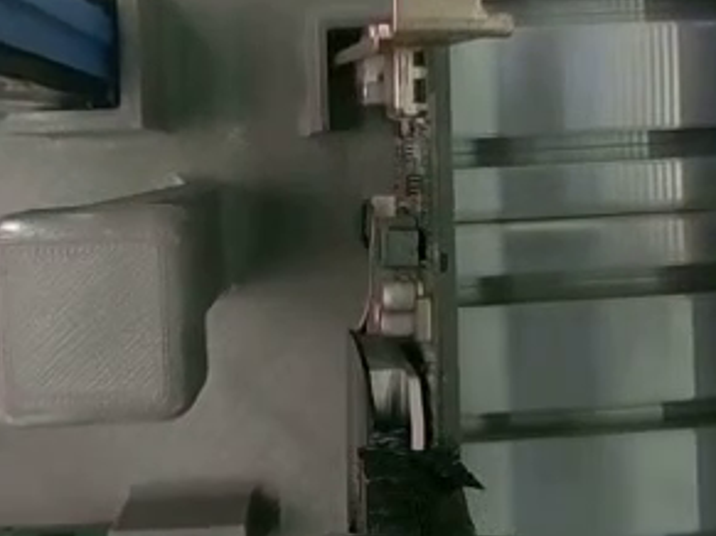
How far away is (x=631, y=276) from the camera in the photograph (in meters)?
0.281

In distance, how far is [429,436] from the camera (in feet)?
0.652

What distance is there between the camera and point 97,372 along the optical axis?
13.2 cm

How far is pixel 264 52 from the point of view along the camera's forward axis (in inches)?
10.46

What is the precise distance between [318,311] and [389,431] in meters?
0.080

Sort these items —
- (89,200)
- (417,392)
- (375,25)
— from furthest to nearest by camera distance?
1. (89,200)
2. (375,25)
3. (417,392)

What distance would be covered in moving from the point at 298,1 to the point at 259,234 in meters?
0.066

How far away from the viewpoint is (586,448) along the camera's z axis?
0.287 meters

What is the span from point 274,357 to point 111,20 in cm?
10.3

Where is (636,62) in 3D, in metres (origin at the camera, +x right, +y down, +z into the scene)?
(0.080, -0.059, 0.273)

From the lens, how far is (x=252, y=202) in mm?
271

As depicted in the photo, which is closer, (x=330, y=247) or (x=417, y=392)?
(x=417, y=392)

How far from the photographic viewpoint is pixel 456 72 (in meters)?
0.273

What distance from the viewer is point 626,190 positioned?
27.8 centimetres

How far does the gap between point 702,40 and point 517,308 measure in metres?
0.094

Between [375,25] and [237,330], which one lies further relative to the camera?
[237,330]

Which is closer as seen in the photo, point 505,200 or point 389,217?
point 389,217

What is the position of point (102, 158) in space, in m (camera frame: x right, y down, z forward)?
(-0.071, -0.031, 0.267)

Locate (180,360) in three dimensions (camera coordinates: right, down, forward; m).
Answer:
(-0.024, 0.012, 0.134)

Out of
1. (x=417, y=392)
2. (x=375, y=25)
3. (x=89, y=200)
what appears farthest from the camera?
(x=89, y=200)

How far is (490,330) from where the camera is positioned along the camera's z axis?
0.283 metres
